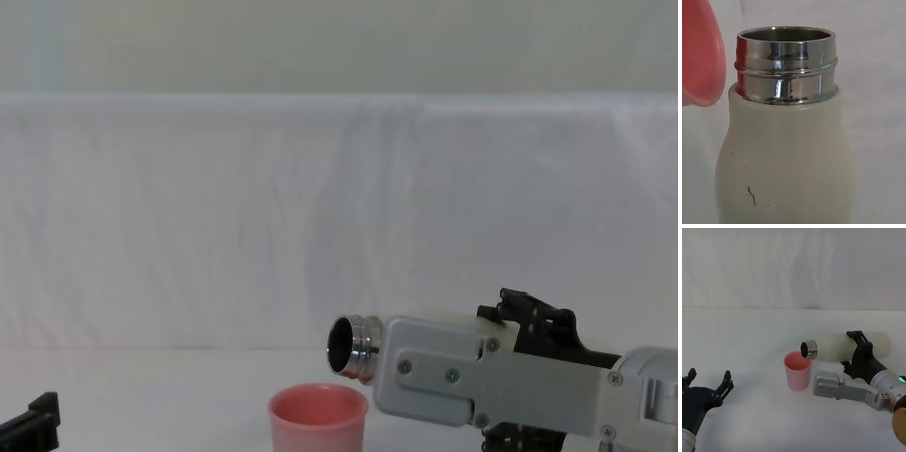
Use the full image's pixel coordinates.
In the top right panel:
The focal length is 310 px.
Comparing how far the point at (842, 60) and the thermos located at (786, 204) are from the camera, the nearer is the thermos located at (786, 204).
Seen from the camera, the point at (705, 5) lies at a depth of 169 mm.
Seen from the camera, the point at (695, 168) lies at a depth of 276 mm.
